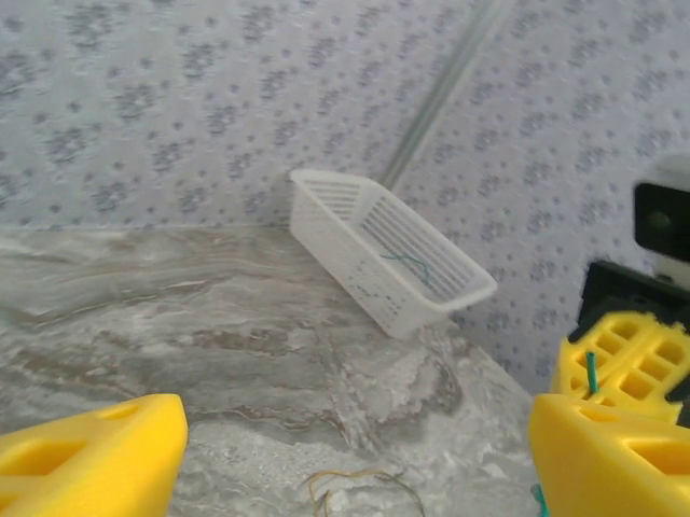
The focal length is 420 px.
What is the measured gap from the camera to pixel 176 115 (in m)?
0.519

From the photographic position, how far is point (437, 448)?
1.658ft

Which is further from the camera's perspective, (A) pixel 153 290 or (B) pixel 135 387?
(A) pixel 153 290

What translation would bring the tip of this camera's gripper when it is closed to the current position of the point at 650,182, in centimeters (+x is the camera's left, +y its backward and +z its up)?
(-13.1, -9.2, 6.9)

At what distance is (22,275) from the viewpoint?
418 mm

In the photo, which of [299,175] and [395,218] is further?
[395,218]

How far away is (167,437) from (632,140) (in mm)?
777

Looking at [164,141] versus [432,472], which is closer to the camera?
[432,472]

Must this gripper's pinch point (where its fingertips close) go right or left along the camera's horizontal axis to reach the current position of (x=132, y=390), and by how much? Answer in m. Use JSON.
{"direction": "left", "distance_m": 0.198}

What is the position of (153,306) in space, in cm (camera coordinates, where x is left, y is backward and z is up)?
(21.9, -46.9, -5.3)

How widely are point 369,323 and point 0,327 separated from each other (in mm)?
441

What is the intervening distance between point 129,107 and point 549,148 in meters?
0.649

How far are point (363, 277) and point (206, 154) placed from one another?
11.19 inches

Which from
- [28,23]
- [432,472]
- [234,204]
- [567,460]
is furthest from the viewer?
[234,204]

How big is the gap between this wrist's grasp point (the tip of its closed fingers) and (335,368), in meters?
0.452

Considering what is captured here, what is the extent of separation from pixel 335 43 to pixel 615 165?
479 mm

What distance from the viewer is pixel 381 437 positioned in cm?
47.7

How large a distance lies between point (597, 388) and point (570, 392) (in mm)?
11

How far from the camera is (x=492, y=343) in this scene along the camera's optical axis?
0.819m

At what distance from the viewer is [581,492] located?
0.074 m

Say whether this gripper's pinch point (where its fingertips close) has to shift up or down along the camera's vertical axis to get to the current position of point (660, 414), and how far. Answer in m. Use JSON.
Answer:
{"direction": "down", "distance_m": 0.024}

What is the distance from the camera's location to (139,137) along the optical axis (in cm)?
50.6

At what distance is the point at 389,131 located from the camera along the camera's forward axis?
2.750 ft

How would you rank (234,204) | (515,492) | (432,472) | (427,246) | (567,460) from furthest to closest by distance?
(427,246) → (234,204) → (515,492) → (432,472) → (567,460)

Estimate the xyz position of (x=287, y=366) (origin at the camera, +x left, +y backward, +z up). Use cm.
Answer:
(7.4, -49.4, -12.6)

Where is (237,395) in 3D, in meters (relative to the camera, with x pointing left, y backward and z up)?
(0.114, -0.429, -0.139)

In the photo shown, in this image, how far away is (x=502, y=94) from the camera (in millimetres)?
771
